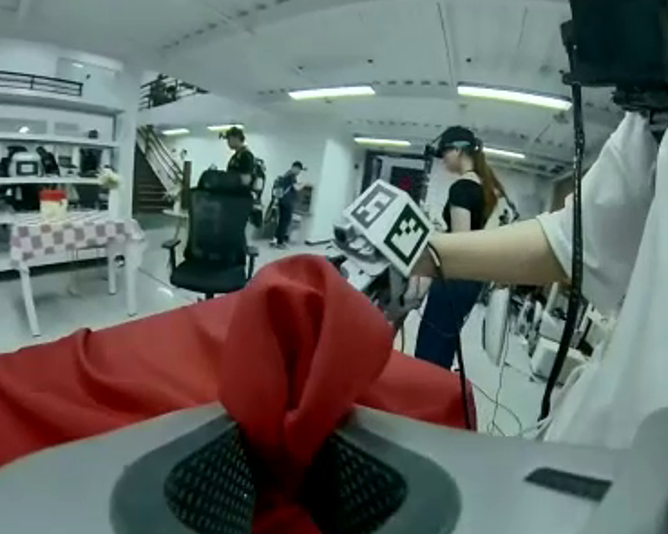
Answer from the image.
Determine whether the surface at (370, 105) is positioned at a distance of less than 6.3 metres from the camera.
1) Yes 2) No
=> 1) Yes
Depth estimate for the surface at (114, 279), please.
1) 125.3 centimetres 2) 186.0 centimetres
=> 2) 186.0 centimetres
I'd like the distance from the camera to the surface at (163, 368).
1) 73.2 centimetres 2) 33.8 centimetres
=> 2) 33.8 centimetres
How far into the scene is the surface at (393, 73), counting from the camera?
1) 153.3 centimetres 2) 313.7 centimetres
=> 2) 313.7 centimetres
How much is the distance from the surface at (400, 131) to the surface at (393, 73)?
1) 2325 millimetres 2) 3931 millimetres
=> 1) 2325 millimetres
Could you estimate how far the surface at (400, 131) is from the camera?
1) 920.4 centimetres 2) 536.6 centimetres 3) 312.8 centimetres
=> 2) 536.6 centimetres
